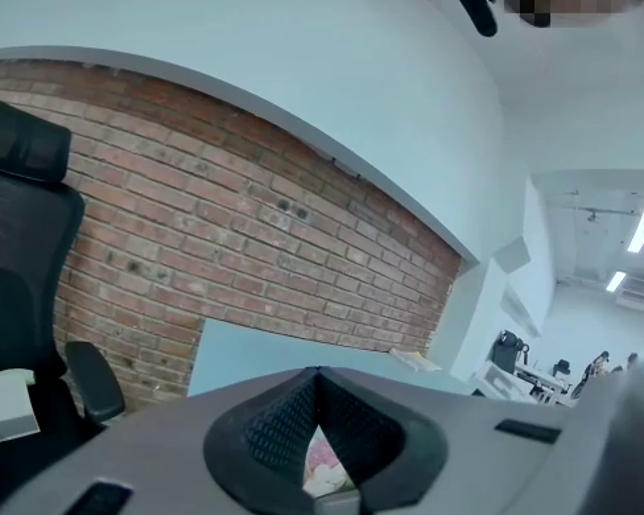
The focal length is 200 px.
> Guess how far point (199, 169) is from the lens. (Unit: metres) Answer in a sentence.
The estimated depth of point (199, 169) from the camera is 0.535 metres.
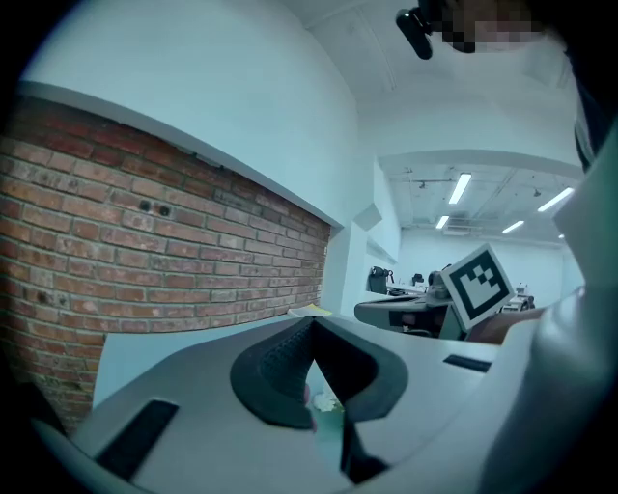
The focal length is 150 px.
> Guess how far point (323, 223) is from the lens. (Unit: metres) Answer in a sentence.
The estimated depth of point (323, 223) from the camera is 1.153 metres.
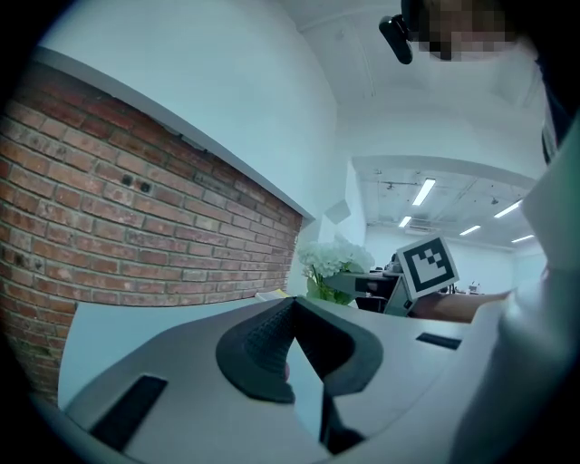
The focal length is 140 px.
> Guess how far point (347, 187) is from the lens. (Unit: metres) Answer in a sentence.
The estimated depth of point (347, 187) from the camera is 1.130 metres.
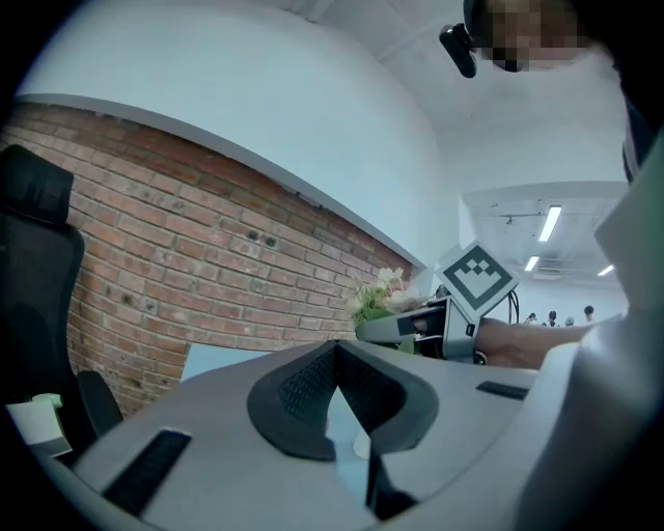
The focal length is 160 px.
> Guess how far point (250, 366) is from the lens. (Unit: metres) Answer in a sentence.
The estimated depth of point (250, 366) from the camera is 0.067 metres.
